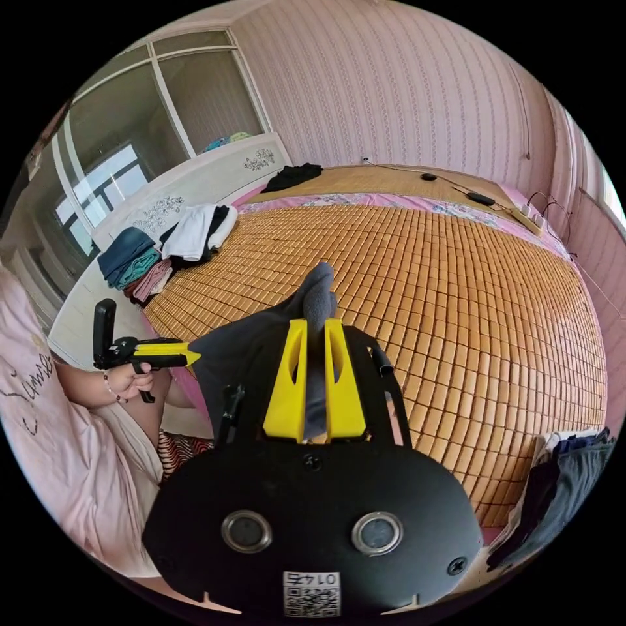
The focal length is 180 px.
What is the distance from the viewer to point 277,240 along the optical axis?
63.6 centimetres

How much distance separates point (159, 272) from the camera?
68.1cm

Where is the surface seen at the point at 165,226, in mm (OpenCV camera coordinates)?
(-1010, -628, 911)

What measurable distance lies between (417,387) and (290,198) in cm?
113.3

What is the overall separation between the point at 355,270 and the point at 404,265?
12.3cm

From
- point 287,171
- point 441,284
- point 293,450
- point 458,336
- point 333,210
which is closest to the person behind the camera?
point 293,450

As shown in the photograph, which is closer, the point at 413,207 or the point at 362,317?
the point at 362,317

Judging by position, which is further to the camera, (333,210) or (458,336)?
(333,210)

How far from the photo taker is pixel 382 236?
1.621 feet

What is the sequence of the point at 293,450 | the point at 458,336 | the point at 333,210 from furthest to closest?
the point at 333,210, the point at 458,336, the point at 293,450

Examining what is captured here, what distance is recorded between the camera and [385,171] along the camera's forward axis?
3.296 feet

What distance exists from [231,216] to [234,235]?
9.8 centimetres

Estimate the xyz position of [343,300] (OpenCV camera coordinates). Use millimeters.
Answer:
(64, -37, 376)

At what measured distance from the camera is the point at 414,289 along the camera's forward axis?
0.354m

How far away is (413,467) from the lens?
0.129 ft

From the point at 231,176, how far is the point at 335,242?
1.358 metres

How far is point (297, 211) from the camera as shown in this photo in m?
0.783

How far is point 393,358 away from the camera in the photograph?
0.916ft

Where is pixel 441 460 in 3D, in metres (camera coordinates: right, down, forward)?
(0.179, 0.196, 0.169)

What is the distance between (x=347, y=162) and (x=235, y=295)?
5.593 feet

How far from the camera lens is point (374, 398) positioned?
0.068m

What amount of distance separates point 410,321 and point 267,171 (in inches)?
73.08

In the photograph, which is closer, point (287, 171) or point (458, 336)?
point (458, 336)
